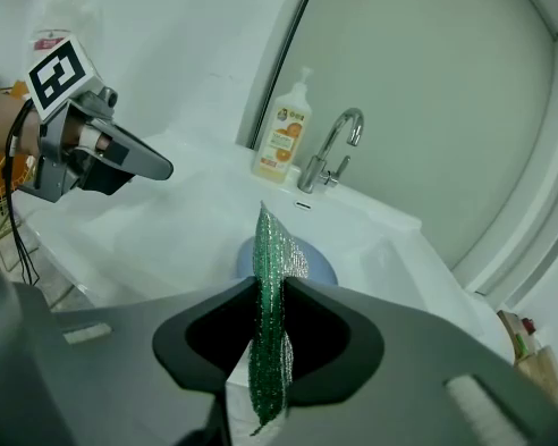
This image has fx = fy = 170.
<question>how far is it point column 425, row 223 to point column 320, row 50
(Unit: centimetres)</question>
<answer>89 centimetres</answer>
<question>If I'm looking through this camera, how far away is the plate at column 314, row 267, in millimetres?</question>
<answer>435 millimetres</answer>
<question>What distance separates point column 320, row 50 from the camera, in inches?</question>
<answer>16 inches</answer>
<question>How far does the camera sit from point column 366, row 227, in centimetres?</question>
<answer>49 centimetres</answer>
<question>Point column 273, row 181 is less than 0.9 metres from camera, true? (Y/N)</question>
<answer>Y</answer>
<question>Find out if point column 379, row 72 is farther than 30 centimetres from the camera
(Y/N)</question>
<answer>Y</answer>
